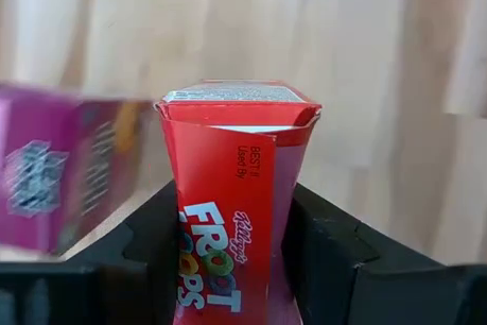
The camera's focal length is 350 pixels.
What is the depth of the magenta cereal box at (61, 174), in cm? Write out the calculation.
Physical size ≈ 7.0 cm
Endpoints: (53, 252), (71, 94)
Size in the image = √((71 - 53)² + (252 - 94)²) = 159 px
Depth = focal length · physical size / size in the image = 350 · 7.0 / 159 = 15.4 cm
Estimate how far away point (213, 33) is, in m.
0.255
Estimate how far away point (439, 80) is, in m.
0.244
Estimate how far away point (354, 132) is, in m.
0.253
